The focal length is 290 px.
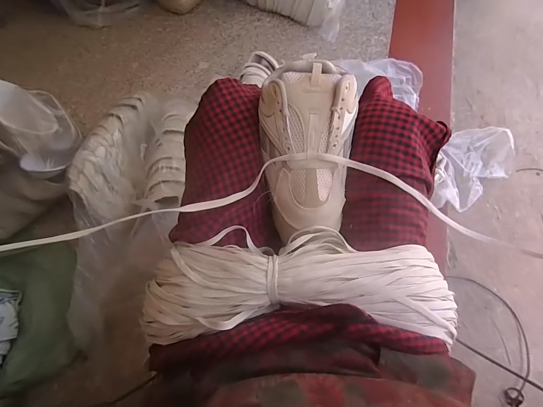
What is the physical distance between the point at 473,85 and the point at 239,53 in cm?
80.8

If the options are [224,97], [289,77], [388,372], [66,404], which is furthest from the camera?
[66,404]

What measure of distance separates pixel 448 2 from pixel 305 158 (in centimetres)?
119.6

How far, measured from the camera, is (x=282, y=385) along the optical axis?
0.230m

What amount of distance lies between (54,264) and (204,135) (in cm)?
67.5

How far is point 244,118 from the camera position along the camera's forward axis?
374 millimetres

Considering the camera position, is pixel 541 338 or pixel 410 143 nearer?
pixel 410 143

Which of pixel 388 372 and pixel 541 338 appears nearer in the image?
pixel 388 372

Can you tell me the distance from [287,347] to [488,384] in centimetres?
70.6

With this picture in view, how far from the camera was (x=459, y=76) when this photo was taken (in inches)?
37.81

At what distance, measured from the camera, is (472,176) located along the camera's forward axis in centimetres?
82.1

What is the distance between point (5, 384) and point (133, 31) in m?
1.153

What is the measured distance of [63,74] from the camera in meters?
1.031

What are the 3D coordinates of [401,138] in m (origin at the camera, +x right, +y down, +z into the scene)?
(0.162, -0.082, 0.359)

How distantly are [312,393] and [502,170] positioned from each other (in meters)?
0.921

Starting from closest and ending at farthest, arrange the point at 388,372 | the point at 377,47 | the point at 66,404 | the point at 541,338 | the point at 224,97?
the point at 388,372 < the point at 224,97 < the point at 66,404 < the point at 541,338 < the point at 377,47

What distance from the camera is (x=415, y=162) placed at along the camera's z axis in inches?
14.19

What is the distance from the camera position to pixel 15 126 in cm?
62.5

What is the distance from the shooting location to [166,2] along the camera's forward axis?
108.0 centimetres

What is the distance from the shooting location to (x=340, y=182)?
0.370 meters

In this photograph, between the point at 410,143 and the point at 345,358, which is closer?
the point at 345,358

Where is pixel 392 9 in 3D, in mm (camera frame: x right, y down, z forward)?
(447, -717, 1062)

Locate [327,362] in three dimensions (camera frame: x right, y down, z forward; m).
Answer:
(0.054, 0.154, 0.278)
